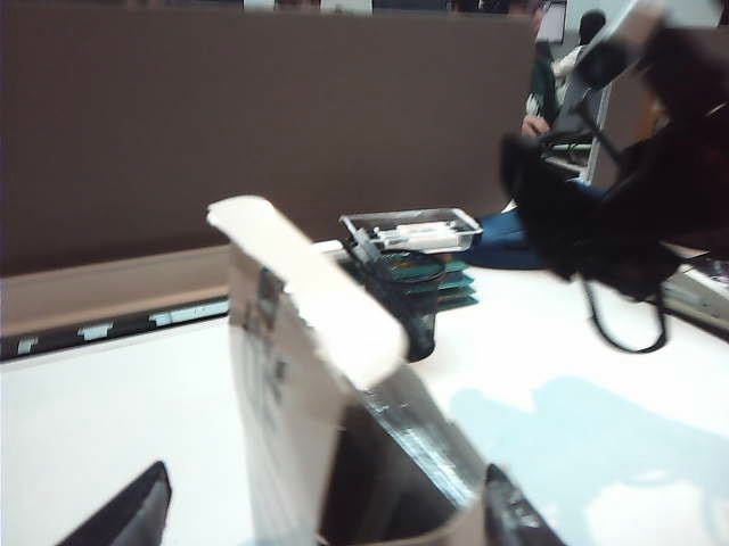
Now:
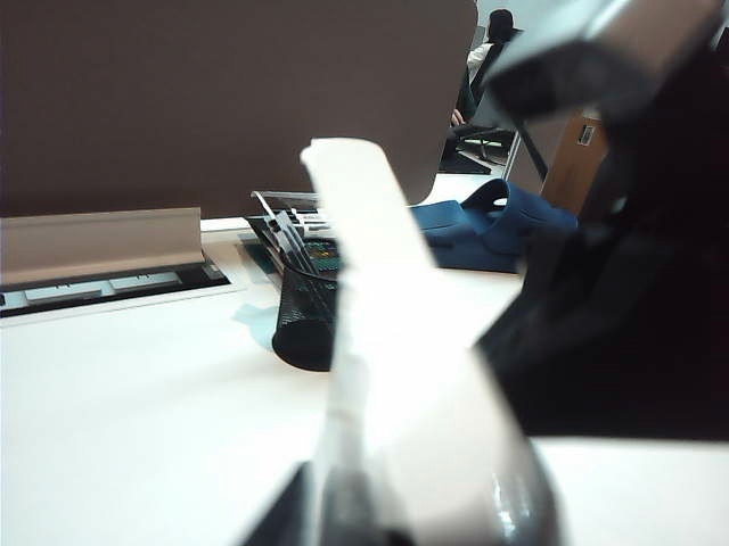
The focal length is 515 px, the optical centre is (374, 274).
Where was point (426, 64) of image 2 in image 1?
[490, 83]
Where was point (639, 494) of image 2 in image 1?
[709, 462]
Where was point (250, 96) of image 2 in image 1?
[333, 136]
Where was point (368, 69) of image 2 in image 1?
[435, 97]
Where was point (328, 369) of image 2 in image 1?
[410, 361]
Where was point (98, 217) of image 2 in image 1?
[221, 250]
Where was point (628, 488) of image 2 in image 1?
[698, 457]
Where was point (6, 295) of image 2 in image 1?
[158, 316]
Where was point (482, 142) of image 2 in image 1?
[570, 146]
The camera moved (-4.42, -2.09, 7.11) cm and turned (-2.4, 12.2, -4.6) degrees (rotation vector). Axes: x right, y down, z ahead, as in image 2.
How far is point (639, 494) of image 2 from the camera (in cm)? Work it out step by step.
In image 1: (709, 462)
Lens distortion: small
Corrected for the turn = (709, 462) rotated by (2.4, -12.2, 4.6) degrees = (554, 440)
Parallax in x = 554 - 639 = -85 px
Pixels from centre = 554 - 374 = 180 px
Depth = (focal length * move right - pixels from centre * move ahead) / parallax = (515 * (-4.42) - 180 * 7.11) / (-85) = (-2276.3 - 1279.8) / (-85) = -3556.1 / (-85) = 41.8 cm
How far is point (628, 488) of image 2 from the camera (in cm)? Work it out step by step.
In image 1: (698, 457)
Lens distortion: small
Corrected for the turn = (698, 457) rotated by (2.4, -12.2, 4.6) degrees = (546, 435)
Parallax in x = 546 - 628 = -82 px
Pixels from centre = 546 - 374 = 172 px
Depth = (focal length * move right - pixels from centre * move ahead) / parallax = (515 * (-4.42) - 172 * 7.11) / (-82) = (-2276.3 - 1222.92) / (-82) = -3499.22 / (-82) = 42.7 cm
